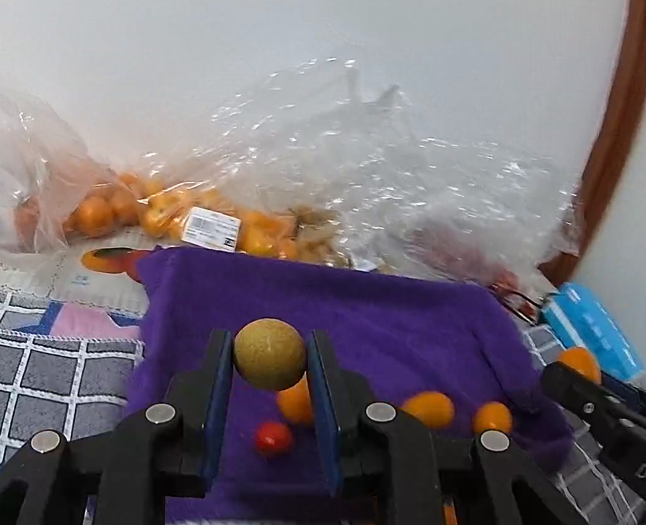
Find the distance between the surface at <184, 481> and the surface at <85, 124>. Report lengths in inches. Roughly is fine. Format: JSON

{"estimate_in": 17}

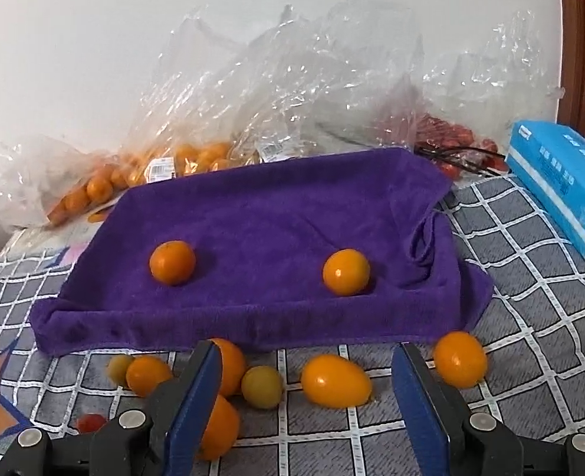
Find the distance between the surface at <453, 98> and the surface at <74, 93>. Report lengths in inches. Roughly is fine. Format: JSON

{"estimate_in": 22}

